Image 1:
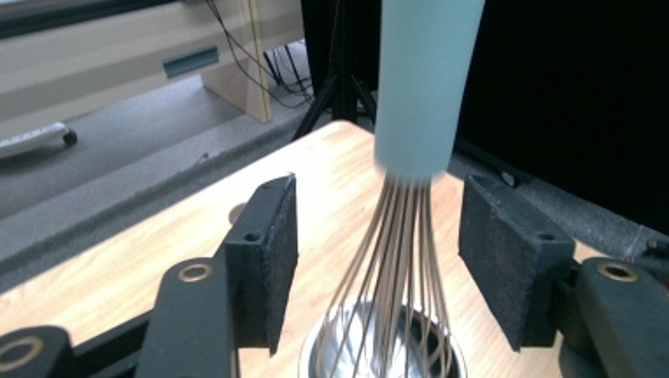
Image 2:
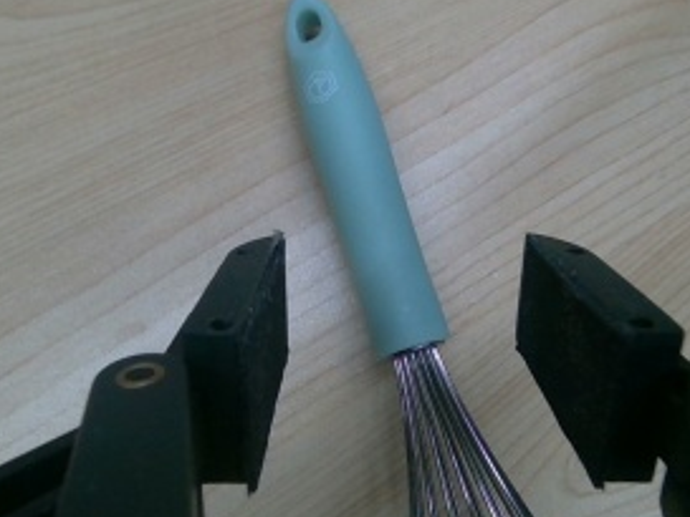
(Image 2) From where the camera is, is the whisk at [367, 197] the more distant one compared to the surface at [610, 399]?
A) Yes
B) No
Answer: A
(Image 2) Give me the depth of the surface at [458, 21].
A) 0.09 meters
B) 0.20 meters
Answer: B
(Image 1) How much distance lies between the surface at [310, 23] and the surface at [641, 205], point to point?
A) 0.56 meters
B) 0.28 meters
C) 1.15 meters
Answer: C
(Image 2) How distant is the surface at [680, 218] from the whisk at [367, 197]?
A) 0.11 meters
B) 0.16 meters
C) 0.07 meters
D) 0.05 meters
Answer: A
